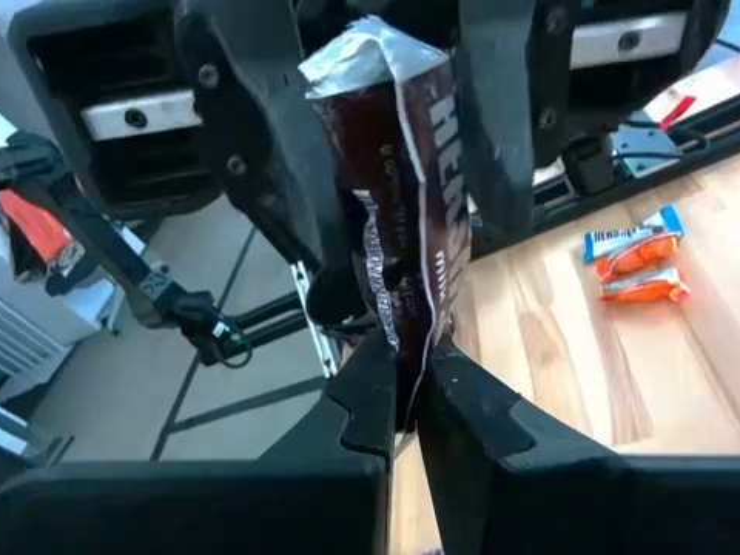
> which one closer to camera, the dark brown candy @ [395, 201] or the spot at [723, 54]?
The dark brown candy @ [395, 201] is closest.
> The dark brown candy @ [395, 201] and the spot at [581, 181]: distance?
I get 21.7 inches.
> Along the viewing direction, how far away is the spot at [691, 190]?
Its depth is about 20.3 inches.
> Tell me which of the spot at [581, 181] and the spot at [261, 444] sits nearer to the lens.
The spot at [581, 181] is closer to the camera.
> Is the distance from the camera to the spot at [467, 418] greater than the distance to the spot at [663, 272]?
nope
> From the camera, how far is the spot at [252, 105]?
Estimated at 5.0 inches.
